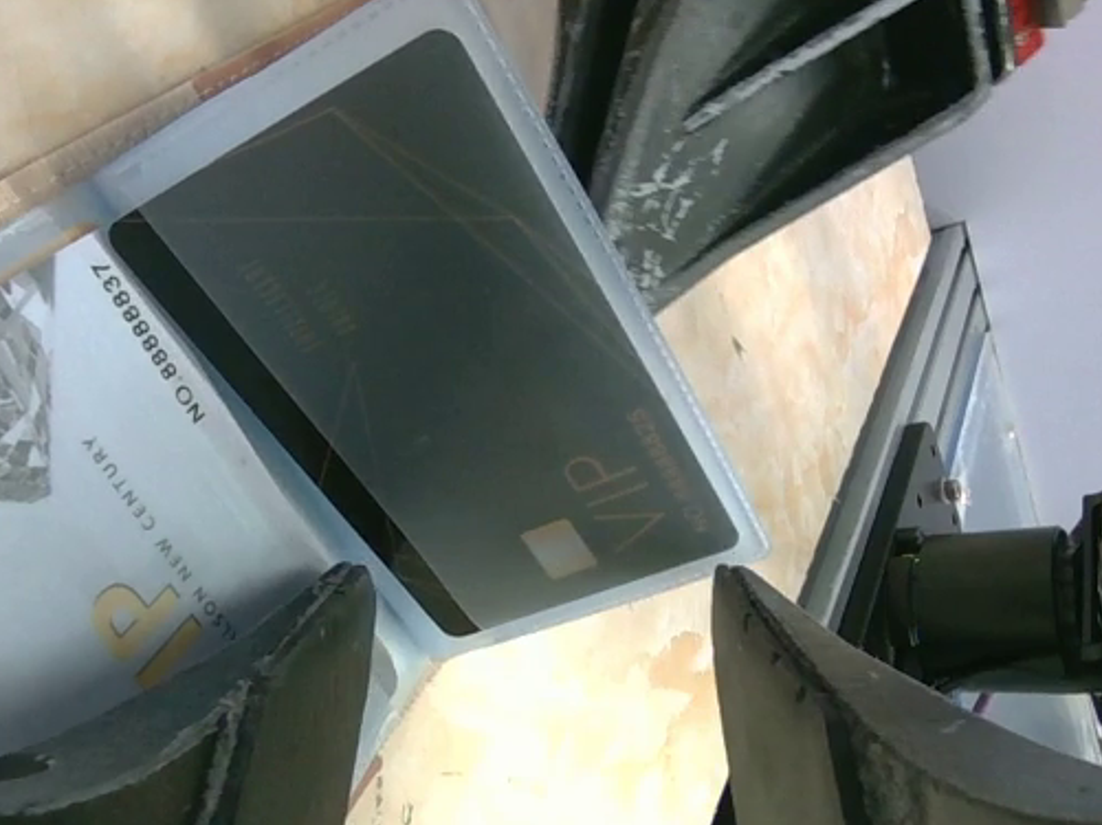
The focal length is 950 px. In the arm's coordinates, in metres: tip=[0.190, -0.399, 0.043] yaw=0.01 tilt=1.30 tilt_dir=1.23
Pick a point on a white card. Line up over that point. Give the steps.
White card: at (18, 491)
Spot straight below the gripper: (536, 588)
Offset right in the picture ~ -0.071 m
Offset up in the picture ~ 0.005 m
Picture right, in the arm's axes = (cos(yaw), sin(yaw)) = (cos(0.01), sin(0.01)) = (1.000, 0.010)
Picture up, in the arm's axes = (-sin(yaw), cos(yaw)) = (-0.010, 1.000)
Move = offset right * picture right + offset up * picture up = -0.071 * (1.000, 0.010) + 0.005 * (-0.010, 1.000) = (-0.071, 0.004) m
New position = tip + move = (0.190, -0.399) + (-0.071, 0.004) = (0.119, -0.395) m
Length of the move = sqrt((-0.071)**2 + 0.004**2) = 0.071 m
Lined up before the move (within 0.02 m)? 0.071 >= 0.02, so no
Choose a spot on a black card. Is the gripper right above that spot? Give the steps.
Black card: at (355, 260)
Spot straight below the gripper: (536, 588)
Offset right in the picture ~ -0.046 m
Offset up in the picture ~ 0.035 m
Picture right, in the arm's axes = (cos(yaw), sin(yaw)) = (cos(0.01), sin(0.01)) = (1.000, 0.010)
Picture up, in the arm's axes = (-sin(yaw), cos(yaw)) = (-0.010, 1.000)
Move = offset right * picture right + offset up * picture up = -0.046 * (1.000, 0.010) + 0.035 * (-0.010, 1.000) = (-0.046, 0.035) m
New position = tip + move = (0.190, -0.399) + (-0.046, 0.035) = (0.144, -0.364) m
Length of the move = sqrt((-0.046)**2 + 0.035**2) = 0.058 m
Lined up (within 0.02 m)? 0.058 >= 0.02, so no
